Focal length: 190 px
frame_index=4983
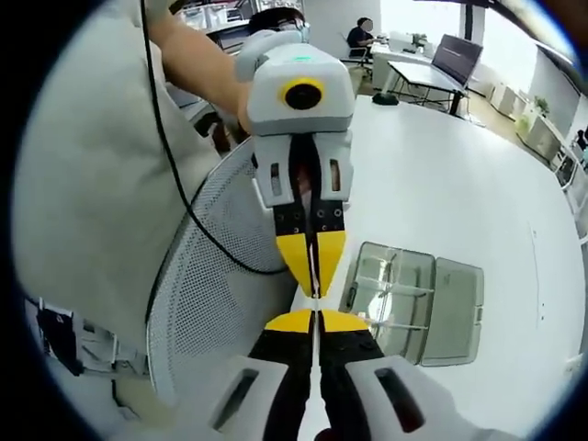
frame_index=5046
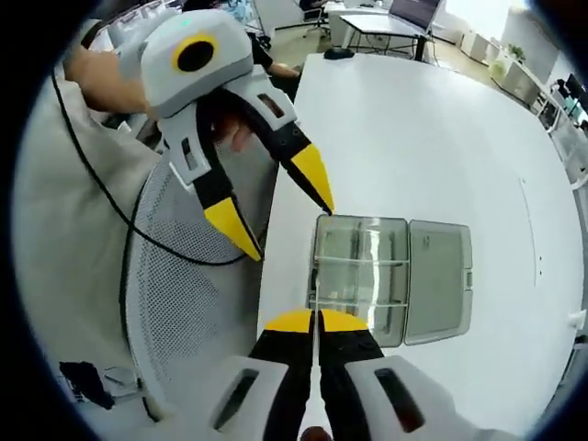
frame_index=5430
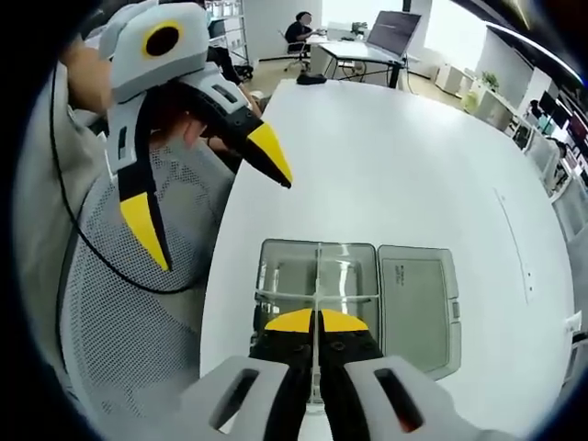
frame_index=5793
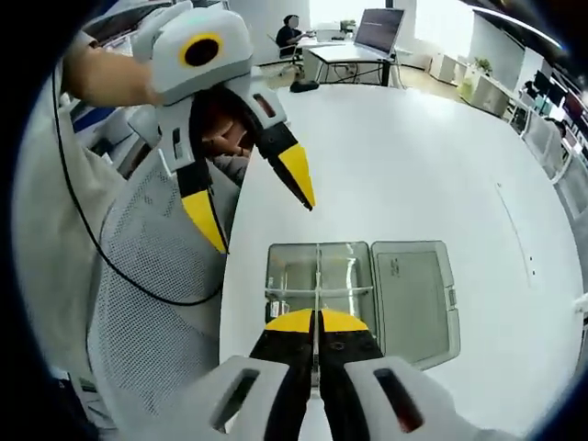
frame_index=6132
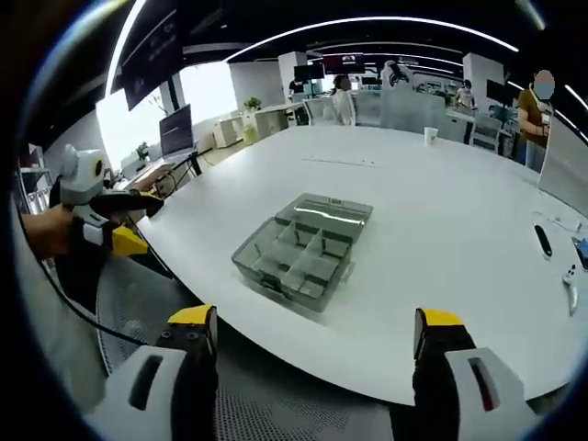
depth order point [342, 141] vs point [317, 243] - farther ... point [342, 141]
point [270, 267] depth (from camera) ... 30.7 cm
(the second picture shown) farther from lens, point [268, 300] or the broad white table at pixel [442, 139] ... the broad white table at pixel [442, 139]
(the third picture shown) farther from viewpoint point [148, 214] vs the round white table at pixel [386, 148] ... the round white table at pixel [386, 148]
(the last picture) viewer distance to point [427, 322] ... 7.8 cm
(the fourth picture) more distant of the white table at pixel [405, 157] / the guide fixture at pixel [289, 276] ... the white table
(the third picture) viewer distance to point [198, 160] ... 25.7 cm
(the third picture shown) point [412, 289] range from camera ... 18.3 cm
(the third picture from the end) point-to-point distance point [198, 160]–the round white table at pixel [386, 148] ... 34.0 cm
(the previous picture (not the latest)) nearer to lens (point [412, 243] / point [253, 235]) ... point [412, 243]
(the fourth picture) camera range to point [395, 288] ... 19.9 cm
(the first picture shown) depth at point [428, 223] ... 31.8 cm
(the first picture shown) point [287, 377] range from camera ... 4.7 cm
